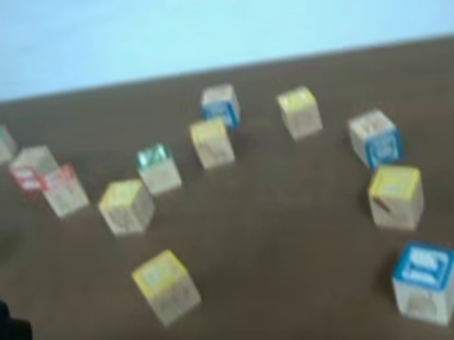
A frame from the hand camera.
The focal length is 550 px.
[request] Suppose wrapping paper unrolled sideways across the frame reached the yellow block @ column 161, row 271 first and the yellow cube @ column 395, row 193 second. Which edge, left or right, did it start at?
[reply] left
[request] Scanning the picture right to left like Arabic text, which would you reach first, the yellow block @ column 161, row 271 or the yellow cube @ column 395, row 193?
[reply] the yellow cube
